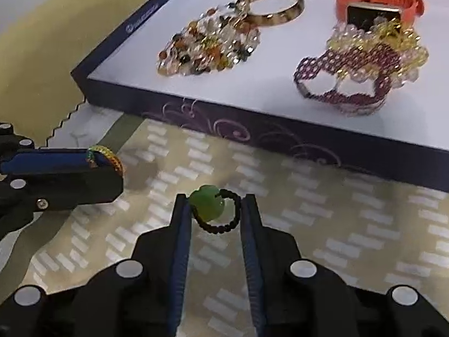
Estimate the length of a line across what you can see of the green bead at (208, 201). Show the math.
Physical span ~ 1.4 cm
Endpoints: (198, 188), (219, 217)
Span in pixels = sqrt((219 - 198)**2 + (217 - 188)**2) = 36 px
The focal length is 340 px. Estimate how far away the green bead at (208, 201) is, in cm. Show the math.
Distance = focal length * physical span / span in pixels = 340 * 1.4 / 36 = 13.2 cm
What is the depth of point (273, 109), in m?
0.203
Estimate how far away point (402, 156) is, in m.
0.132
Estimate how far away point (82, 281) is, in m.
0.155
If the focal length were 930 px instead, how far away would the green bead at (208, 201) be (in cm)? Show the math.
Distance = focal length * physical span / span in pixels = 930 * 1.4 / 36 = 36.2 cm
